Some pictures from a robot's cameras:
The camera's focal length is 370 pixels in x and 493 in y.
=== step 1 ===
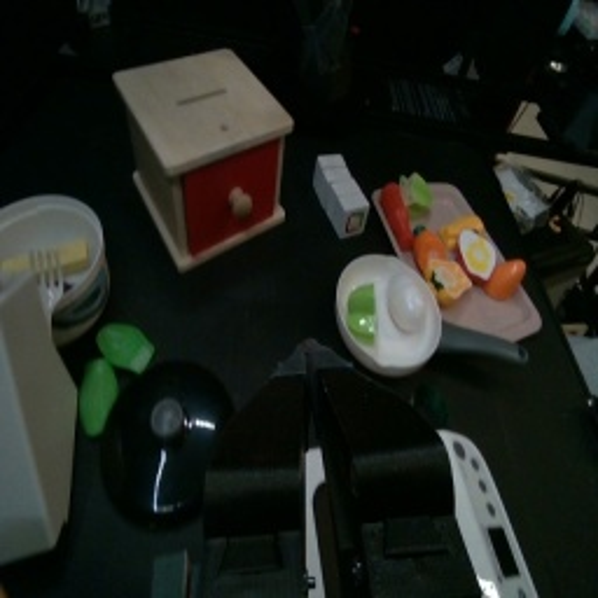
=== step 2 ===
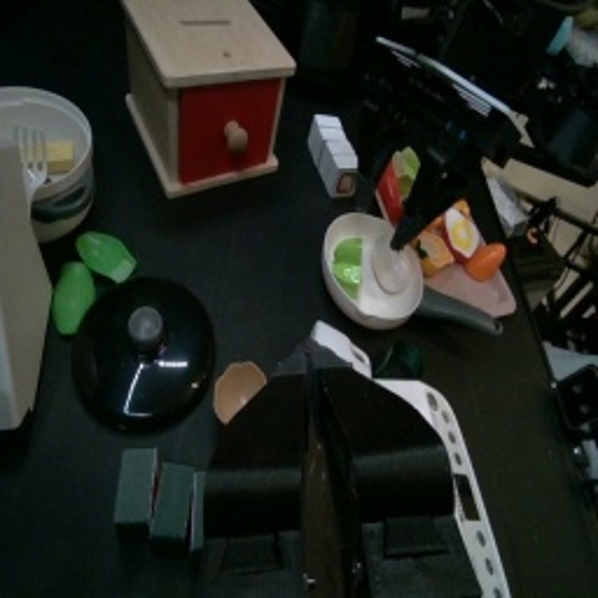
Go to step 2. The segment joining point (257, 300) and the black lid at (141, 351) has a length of 12 centimetres.
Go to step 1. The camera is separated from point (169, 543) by 27 centimetres.
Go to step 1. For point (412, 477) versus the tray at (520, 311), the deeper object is the tray at (520, 311).
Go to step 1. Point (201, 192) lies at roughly 36 centimetres from the camera.
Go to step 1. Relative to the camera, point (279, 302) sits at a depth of 40 centimetres.
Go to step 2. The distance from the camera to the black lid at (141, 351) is 27 centimetres.
